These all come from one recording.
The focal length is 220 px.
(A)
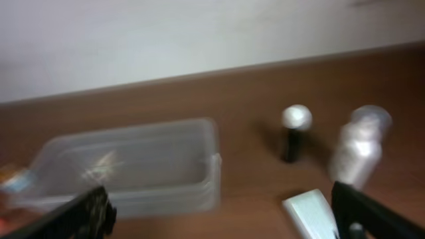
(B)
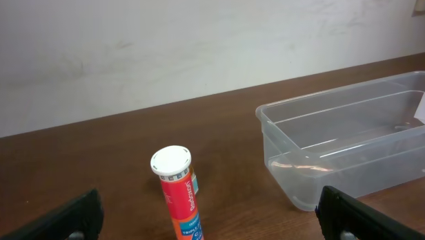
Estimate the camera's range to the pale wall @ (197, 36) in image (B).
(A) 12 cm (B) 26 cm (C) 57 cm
C
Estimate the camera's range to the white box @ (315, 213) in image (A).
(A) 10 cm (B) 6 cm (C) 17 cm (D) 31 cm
D
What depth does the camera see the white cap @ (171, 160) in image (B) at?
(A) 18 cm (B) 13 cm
A
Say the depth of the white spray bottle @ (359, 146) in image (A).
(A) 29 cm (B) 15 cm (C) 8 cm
A
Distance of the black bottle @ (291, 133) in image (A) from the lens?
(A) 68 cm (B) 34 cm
B
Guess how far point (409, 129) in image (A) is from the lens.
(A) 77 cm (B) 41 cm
B
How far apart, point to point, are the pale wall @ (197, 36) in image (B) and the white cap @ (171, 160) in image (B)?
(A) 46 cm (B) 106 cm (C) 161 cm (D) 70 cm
A
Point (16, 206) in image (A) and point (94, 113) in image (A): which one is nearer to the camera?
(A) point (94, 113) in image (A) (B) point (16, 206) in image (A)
B
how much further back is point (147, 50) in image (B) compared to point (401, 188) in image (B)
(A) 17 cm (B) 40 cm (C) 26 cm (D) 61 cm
C
